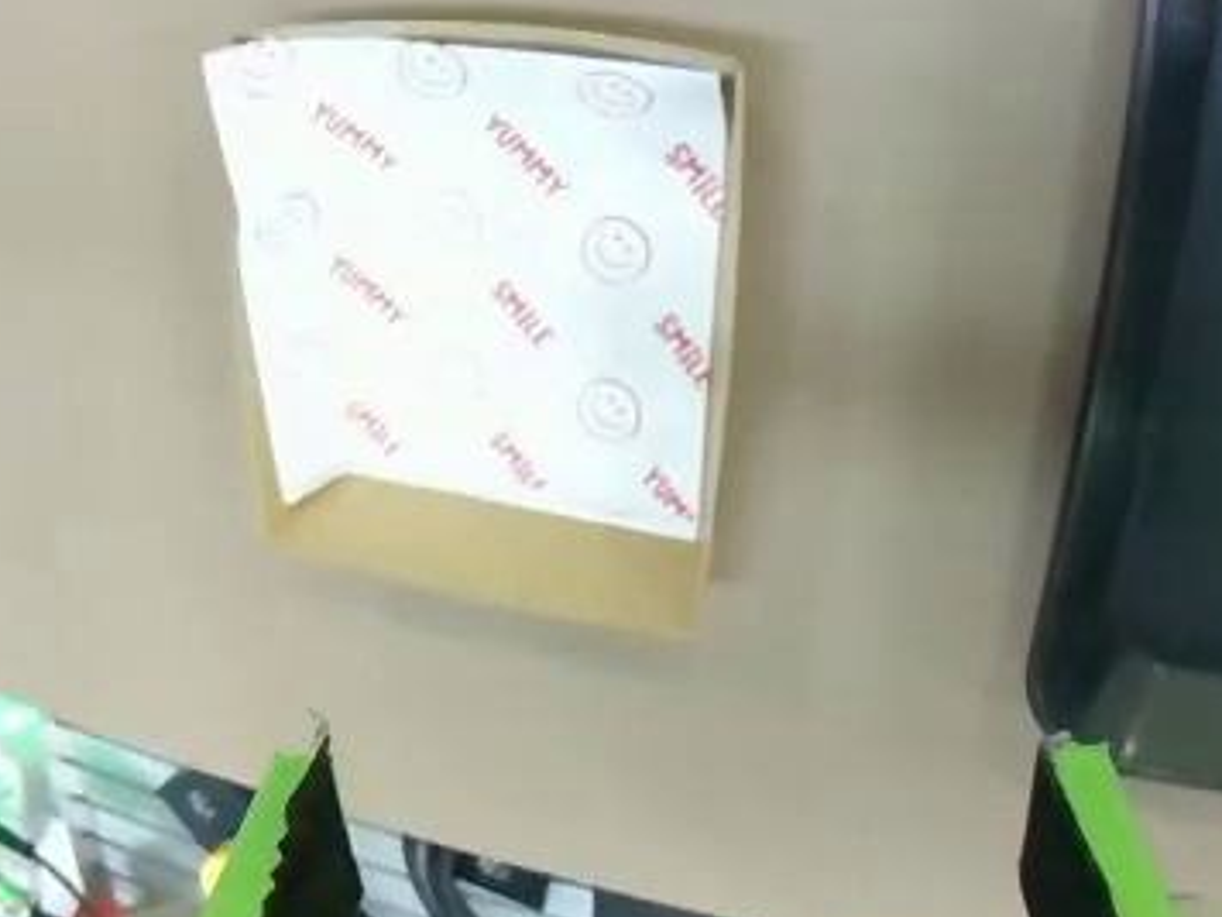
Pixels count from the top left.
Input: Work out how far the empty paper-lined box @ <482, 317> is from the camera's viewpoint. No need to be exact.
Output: ~0.33 metres
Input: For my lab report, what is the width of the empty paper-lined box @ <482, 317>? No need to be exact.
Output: ~0.13 metres
